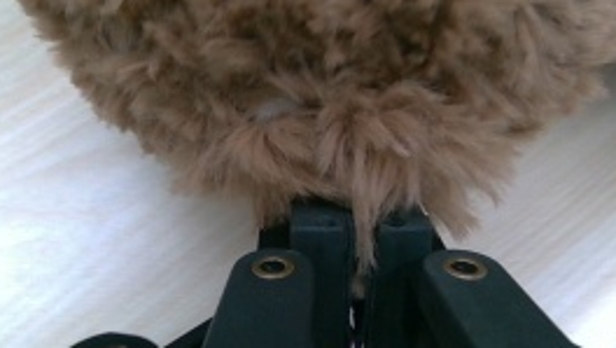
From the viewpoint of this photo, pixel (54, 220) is 15.1 cm away.
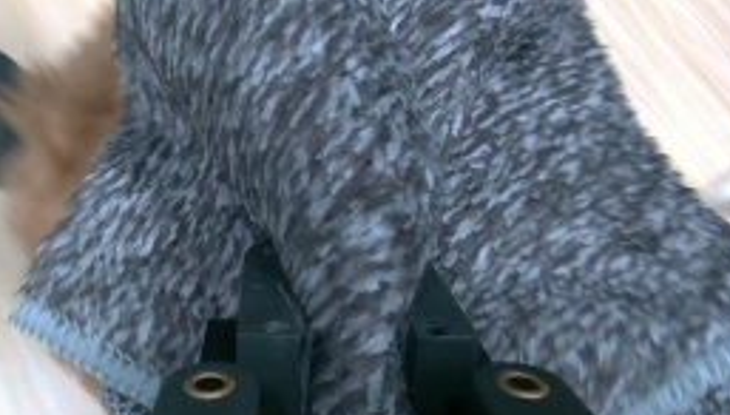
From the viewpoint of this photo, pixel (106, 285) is 8.9 cm away.
